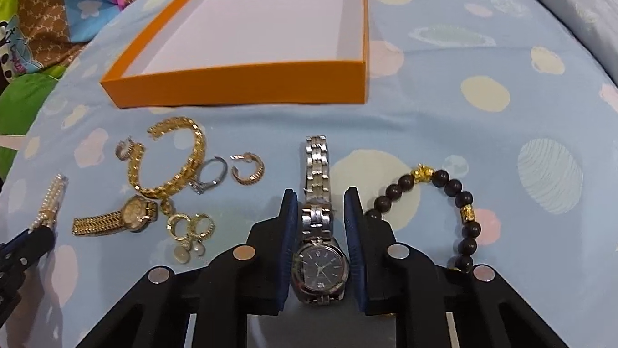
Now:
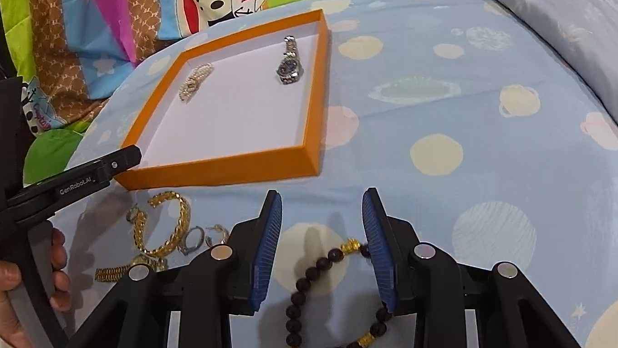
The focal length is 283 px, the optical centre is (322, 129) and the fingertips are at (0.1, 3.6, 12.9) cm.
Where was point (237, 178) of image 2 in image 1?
[271, 97]
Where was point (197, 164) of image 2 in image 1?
[221, 71]
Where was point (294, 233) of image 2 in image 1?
[352, 161]
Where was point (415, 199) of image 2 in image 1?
[474, 128]
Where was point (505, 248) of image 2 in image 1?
[561, 182]
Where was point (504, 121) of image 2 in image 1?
[538, 75]
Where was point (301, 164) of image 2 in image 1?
[349, 87]
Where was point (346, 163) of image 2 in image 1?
[397, 91]
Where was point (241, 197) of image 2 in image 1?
[276, 122]
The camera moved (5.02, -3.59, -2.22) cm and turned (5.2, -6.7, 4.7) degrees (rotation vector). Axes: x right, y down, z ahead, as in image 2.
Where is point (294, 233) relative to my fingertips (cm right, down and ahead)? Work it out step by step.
Match in image 1: (352, 161)
Lens distortion: small
Corrected for the turn = (352, 161) rotated by (-5.2, 6.7, -4.7) degrees = (390, 184)
Parallax in x = 390 - 294 = 96 px
Pixels from centre = 390 - 322 = 68 px
Depth = (focal length * move right - pixels from centre * move ahead) / parallax = (283 * 5.02 - 68 * (-2.22)) / 96 = (1420.66 - (-150.96)) / 96 = 1571.62 / 96 = 16.4 cm
Right of the camera: about -1.7 cm
Down from the camera: about 6.3 cm
From the fingertips = (right, down, depth) - fingertips = (-1.7, 6.3, 16.4) - (0.1, 3.6, 12.9) = (-1.8, 2.7, 3.5) cm
Would closing now pinch that exact spot? no
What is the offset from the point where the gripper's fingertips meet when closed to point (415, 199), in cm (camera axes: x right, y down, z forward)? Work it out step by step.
Match in image 1: (474, 128)
Lens distortion: too large to triangulate
Estimated depth: about 15.7 cm
Right of the camera: about 5.5 cm
Down from the camera: about 4.1 cm
From the fingertips = (right, down, depth) - fingertips = (5.5, 4.1, 15.7) - (0.1, 3.6, 12.9) = (5.4, 0.5, 2.8) cm
Would closing now pinch that exact spot? no
